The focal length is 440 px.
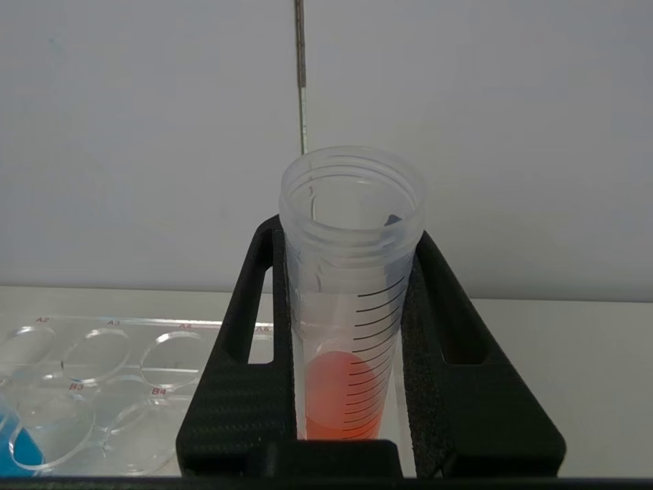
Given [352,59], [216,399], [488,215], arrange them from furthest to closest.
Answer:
[488,215]
[352,59]
[216,399]

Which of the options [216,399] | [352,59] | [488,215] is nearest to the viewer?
[216,399]

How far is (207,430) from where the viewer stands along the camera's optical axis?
65 mm

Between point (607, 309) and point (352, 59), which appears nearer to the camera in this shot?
point (352, 59)

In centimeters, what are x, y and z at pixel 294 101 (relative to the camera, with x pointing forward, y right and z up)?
(25.1, -1.9, 8.3)

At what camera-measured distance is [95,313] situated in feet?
1.048

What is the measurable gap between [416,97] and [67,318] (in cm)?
28.8

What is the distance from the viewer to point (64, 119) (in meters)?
0.260

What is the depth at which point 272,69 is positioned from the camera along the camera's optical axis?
23.9cm

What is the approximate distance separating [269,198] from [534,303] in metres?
0.207

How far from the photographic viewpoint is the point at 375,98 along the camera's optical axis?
0.825 feet

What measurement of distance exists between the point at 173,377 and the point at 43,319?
0.119 metres

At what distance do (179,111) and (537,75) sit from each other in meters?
0.204

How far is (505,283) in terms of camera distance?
1.091ft

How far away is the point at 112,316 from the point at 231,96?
186 millimetres

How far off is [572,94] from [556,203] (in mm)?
71

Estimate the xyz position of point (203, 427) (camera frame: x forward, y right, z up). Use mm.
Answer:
(66, -19, -28)

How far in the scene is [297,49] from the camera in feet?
0.767

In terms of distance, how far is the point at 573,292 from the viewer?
337mm

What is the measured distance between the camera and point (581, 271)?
1.068ft

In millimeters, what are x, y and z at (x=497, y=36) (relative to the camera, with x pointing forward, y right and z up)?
(233, 90, 110)

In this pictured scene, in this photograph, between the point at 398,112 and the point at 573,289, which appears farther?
the point at 573,289

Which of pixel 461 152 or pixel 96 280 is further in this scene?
pixel 96 280
